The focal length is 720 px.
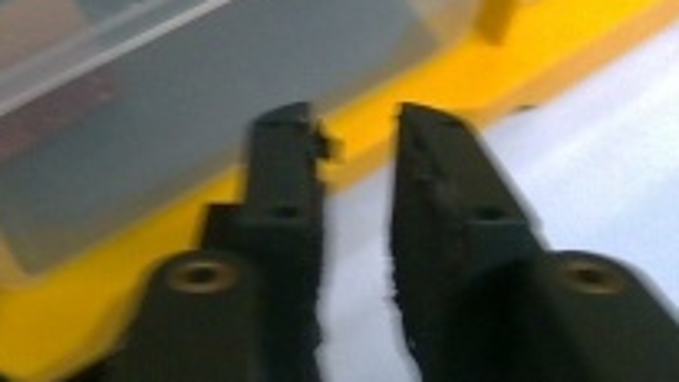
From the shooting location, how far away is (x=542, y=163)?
0.578ft

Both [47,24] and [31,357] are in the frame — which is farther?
[31,357]

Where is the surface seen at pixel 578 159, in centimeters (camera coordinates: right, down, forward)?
(5.7, -0.8, 17.7)

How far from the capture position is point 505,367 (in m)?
0.083

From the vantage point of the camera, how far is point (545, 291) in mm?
73

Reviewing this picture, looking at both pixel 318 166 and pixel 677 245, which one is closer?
pixel 318 166

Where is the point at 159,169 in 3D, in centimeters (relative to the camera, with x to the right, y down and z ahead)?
(-3.3, -0.4, 13.0)

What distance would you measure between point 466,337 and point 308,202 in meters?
0.023

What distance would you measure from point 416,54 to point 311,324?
0.083 m

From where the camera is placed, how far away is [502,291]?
0.080m

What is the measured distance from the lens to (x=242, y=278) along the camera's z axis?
0.073 m

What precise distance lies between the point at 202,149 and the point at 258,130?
0.112 feet

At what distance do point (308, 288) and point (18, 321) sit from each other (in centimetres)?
7.4

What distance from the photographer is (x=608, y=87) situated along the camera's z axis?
0.186m

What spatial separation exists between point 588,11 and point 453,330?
0.110 m

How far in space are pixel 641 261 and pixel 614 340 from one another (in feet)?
0.362

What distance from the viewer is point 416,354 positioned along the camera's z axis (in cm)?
9.2

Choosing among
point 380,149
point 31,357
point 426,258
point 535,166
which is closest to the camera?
point 426,258

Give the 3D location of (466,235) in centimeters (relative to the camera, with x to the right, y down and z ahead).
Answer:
(1.3, 0.5, 7.9)

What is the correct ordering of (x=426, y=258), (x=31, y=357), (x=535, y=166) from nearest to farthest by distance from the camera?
1. (x=426, y=258)
2. (x=31, y=357)
3. (x=535, y=166)

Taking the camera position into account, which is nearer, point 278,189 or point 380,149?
point 278,189

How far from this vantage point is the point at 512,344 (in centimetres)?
8.0

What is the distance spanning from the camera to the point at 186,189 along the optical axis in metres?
0.137
